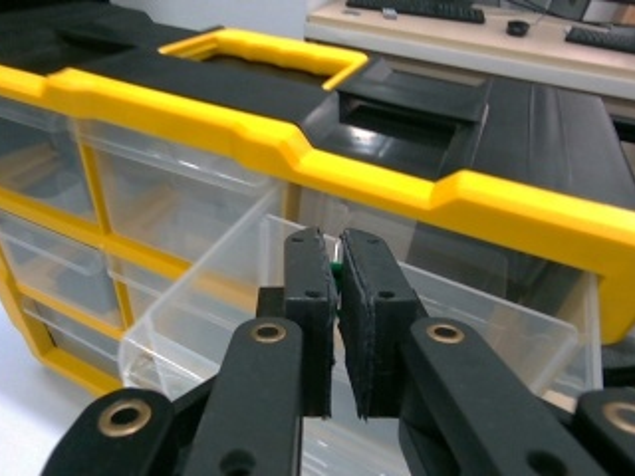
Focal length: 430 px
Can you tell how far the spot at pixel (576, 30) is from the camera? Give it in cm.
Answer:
It's roughly 133 cm from the lens.
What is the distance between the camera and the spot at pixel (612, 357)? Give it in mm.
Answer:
Approximately 1354 mm.
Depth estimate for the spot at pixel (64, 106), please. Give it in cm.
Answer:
I'd say 20 cm.
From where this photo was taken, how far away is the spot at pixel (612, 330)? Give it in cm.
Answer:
It's about 15 cm away.
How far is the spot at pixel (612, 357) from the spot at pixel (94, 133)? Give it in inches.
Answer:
Estimated: 62 in.
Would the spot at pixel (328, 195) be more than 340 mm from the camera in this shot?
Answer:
no
